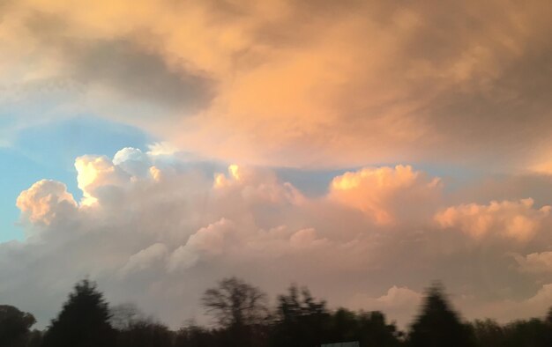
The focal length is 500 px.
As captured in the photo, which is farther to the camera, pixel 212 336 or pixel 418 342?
pixel 212 336

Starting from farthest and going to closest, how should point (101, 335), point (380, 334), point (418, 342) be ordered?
point (101, 335) → point (380, 334) → point (418, 342)

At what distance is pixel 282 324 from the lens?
44.7 m

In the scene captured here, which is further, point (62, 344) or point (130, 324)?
point (130, 324)

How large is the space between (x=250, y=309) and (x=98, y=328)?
1452cm

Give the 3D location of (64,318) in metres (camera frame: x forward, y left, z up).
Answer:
(46.94, 20.00, -13.74)

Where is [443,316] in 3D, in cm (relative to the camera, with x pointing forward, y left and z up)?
(2986, -1007, -863)

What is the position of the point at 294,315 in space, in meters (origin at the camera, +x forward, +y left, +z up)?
(45.34, -1.73, -13.03)

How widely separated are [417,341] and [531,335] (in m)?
6.89

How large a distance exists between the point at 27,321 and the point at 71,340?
22.3 m

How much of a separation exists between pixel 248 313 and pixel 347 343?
1440 cm

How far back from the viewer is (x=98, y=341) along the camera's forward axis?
45875 millimetres

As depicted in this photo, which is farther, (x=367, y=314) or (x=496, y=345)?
(x=367, y=314)

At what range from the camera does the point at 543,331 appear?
29812 mm

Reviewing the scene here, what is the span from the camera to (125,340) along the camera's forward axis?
49.2m

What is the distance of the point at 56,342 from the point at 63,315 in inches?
109

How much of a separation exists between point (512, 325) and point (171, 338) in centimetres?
3365

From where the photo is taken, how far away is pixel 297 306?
46.2 m

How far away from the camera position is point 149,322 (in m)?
54.3

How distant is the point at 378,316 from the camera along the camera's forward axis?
4119 centimetres

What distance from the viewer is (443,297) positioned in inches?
1204

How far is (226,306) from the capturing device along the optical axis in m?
49.1

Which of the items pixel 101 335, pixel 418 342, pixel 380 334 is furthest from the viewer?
pixel 101 335
